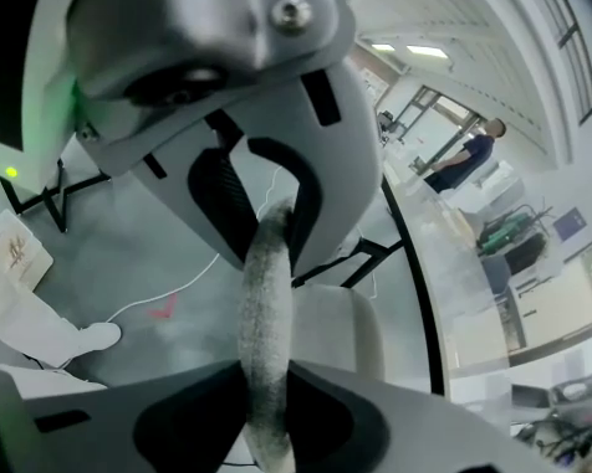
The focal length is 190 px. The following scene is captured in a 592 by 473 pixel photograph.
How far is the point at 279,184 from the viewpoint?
5.045ft

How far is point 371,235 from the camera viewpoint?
175.7 cm

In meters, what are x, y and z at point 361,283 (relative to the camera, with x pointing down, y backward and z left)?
(0.334, -1.321, -0.482)

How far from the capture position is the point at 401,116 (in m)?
4.709

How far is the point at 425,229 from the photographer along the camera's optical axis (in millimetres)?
443

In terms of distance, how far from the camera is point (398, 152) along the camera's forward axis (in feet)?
14.438

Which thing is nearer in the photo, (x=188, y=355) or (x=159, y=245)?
(x=188, y=355)

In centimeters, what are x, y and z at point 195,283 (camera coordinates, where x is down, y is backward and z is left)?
(22.0, -79.8, 48.0)

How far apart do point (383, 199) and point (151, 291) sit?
2.620m

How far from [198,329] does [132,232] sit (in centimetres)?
63.8

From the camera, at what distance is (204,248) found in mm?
929

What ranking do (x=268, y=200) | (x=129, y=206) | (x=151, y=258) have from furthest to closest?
(x=268, y=200), (x=129, y=206), (x=151, y=258)

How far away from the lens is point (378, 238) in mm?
1782

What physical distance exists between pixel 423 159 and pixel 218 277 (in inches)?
197.42

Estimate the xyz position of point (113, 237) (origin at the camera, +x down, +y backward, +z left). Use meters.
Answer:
(-0.030, -0.713, 0.938)

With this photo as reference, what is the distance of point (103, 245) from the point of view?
2.177 feet

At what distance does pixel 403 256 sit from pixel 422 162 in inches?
137.02

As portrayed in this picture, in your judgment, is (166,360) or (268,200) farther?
(268,200)

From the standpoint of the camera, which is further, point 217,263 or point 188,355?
point 217,263

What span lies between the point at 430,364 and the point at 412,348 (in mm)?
1334

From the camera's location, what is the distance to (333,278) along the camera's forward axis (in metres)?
1.211

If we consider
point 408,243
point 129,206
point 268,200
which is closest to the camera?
point 408,243

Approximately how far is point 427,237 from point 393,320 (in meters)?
1.150
